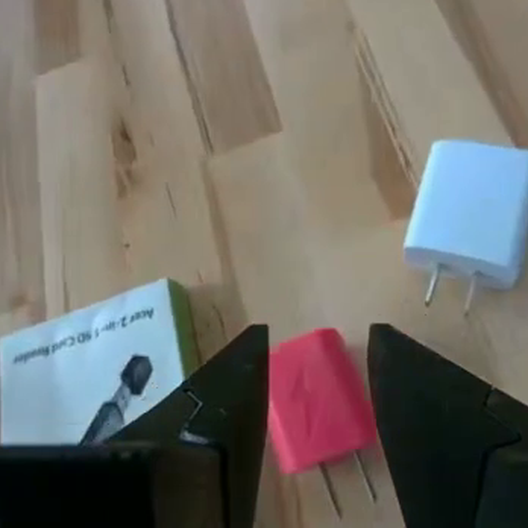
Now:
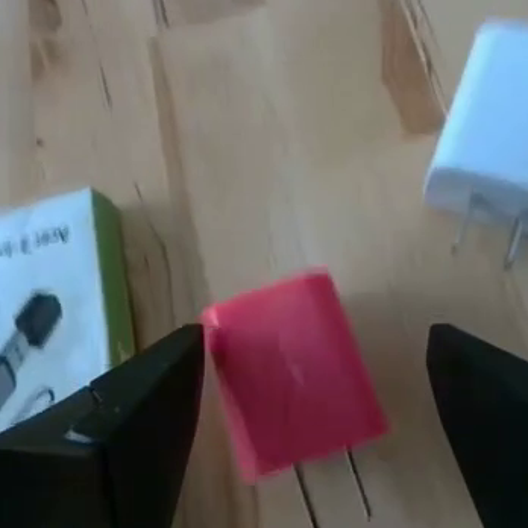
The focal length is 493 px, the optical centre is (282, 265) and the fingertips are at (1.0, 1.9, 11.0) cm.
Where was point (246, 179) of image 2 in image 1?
[277, 261]
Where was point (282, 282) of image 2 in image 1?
[302, 337]
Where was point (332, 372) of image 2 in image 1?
[339, 399]
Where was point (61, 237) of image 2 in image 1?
[148, 314]
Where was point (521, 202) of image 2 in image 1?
[472, 266]
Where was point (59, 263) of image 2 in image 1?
[148, 332]
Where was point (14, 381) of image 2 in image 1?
[122, 420]
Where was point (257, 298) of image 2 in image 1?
[285, 349]
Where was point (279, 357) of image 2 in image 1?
[304, 388]
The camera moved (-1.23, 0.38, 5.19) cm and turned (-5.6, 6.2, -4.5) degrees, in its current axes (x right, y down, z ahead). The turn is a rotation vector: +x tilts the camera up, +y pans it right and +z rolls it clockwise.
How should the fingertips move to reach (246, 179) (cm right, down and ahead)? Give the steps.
Same point in image 1: (277, 261)
Lens distortion: small
Corrected for the turn = (277, 261) rotated by (5.6, -6.2, 4.5) degrees = (225, 210)
Shift in y = 210 - 179 = 31 px
Pixels from centre = 210 - 265 = -55 px
Depth = (focal length * move down - pixels from centre * move ahead) / shift = (493 * 0.38 - (-55) * 5.19) / 31 = (187.34 - (-285.45)) / 31 = 472.79 / 31 = 15.3 cm
Right of the camera = (x - centre x) * depth / focal length = (246 - 282) * 15.3 / 493 = -1.1 cm
Down from the camera = (y - centre y) * depth / focal length = (179 - 265) * 15.3 / 493 = -2.7 cm
From the fingertips = (right, down, depth) - fingertips = (-1.1, -2.7, 15.3) - (1.0, 1.9, 11.0) = (-2.1, -4.6, 4.3) cm
Would the fingertips close on that exact spot? no
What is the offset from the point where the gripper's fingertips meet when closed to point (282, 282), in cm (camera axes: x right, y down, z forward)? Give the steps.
Same point in image 1: (302, 337)
Lens distortion: small
Corrected for the turn = (302, 337) rotated by (5.6, -6.2, 4.5) degrees = (245, 288)
Shift in x = 245 - 282 = -37 px
Pixels from centre = 245 - 282 = -37 px
Depth = (focal length * move right - pixels from centre * move ahead) / shift = (493 * (-1.23) - (-37) * 5.19) / (-37) = (-606.39 - (-192.03)) / (-37) = -414.36 / (-37) = 11.2 cm
Right of the camera = (x - centre x) * depth / focal length = (282 - 282) * 11.2 / 493 = 0.0 cm
Down from the camera = (y - centre y) * depth / focal length = (282 - 265) * 11.2 / 493 = 0.4 cm
From the fingertips = (right, down, depth) - fingertips = (0.0, 0.4, 11.2) - (1.0, 1.9, 11.0) = (-1.0, -1.5, 0.2) cm
Would the fingertips close on that exact spot? maybe
